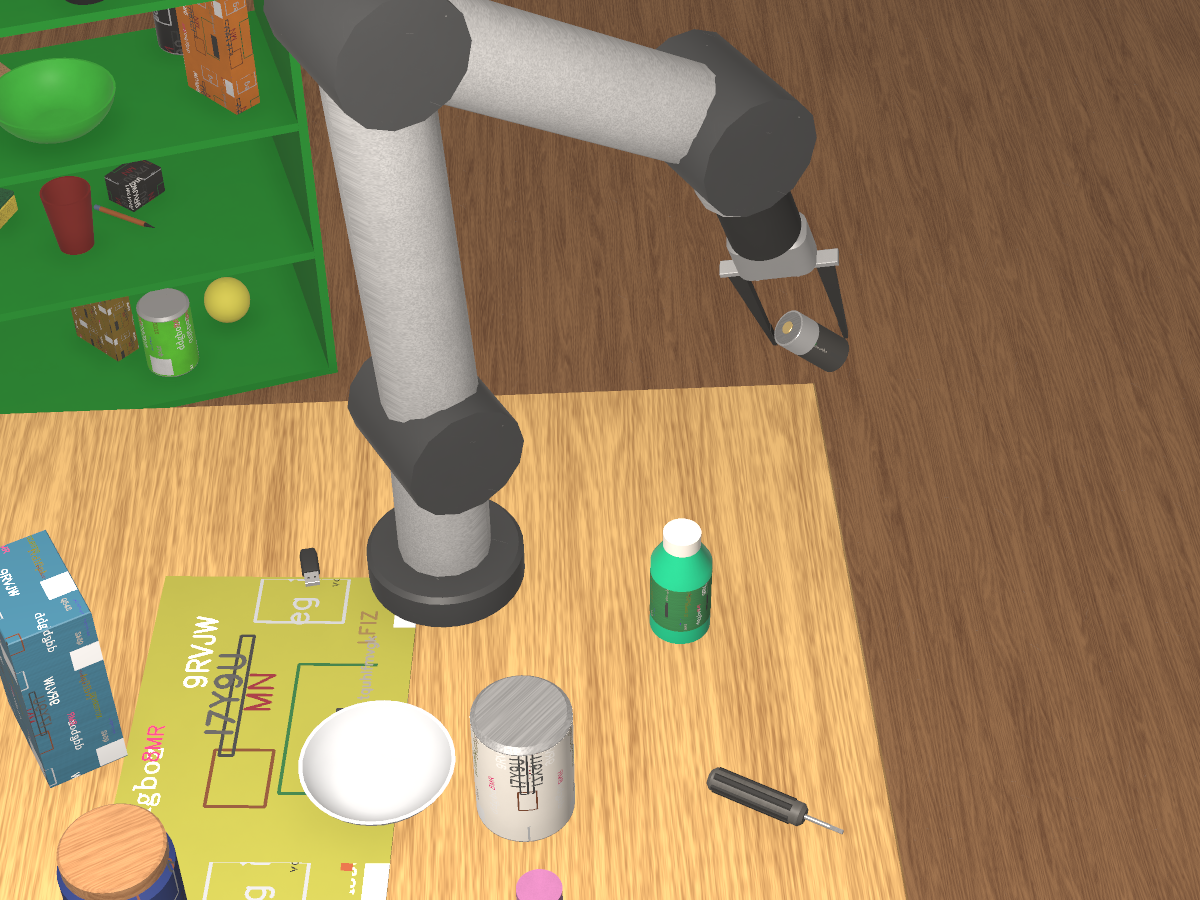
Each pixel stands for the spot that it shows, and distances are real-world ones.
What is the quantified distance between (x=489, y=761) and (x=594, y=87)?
0.480 metres

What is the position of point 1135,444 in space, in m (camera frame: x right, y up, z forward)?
(0.740, 0.008, 2.946)

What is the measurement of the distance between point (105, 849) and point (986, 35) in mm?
2693

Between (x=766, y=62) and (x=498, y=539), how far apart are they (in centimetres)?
205.9

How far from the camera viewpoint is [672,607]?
1.690 m

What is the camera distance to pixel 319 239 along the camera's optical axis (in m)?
2.901

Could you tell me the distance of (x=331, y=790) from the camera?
160.4 centimetres

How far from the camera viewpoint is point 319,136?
137.53 inches

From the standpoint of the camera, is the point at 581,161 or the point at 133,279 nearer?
the point at 133,279

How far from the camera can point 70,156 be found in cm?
271.8

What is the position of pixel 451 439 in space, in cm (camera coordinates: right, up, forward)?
(-11.1, 0.8, 159.9)

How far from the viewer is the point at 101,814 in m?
1.414

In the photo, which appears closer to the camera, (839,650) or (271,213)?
(839,650)

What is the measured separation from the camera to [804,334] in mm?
1822

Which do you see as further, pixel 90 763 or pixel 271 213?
pixel 271 213

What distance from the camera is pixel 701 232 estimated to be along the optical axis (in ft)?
10.826

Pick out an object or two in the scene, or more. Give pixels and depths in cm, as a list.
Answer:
- bottle (680, 584): 167.0 cm
- can (523, 757): 150.5 cm

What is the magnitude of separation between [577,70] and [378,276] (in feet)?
0.666
